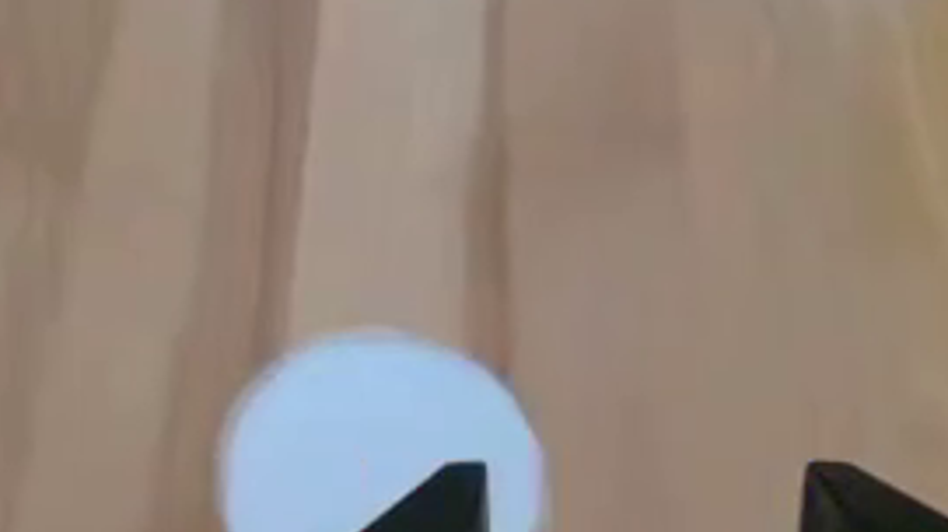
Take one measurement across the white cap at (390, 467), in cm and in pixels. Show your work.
Physical size: about 4.5 cm
Endpoints: (221, 460), (542, 474)
Size in pixels = sqrt((542 - 221)^2 + (474 - 460)^2) = 321 px
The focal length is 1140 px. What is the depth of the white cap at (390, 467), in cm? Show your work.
Depth = focal length * physical size / size in pixels = 1140 * 4.5 / 321 = 16.0 cm
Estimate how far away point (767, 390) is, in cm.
25.8
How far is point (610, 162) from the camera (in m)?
0.279
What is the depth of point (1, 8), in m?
0.259
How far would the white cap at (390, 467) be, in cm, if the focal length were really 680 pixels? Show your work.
Depth = focal length * physical size / size in pixels = 680 * 4.5 / 321 = 9.5 cm
